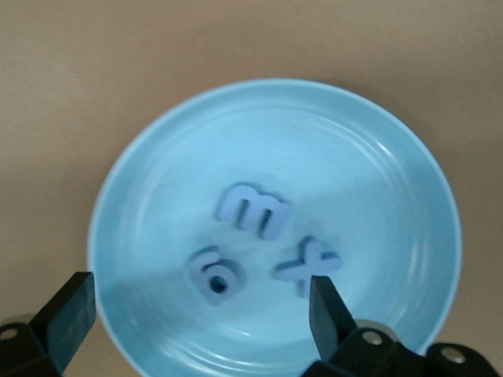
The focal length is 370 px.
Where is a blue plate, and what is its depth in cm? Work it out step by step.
Pixel: (314, 150)
Edges: (91, 228), (459, 228)
Size in the image = 459 - 91 = 368 px
True size ≈ 18.9 cm
Depth = focal length · true size / size in the image = 370 · 18.9 / 368 = 19.0 cm
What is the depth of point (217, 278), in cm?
21.6
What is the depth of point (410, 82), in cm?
20.1
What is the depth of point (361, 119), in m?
0.185
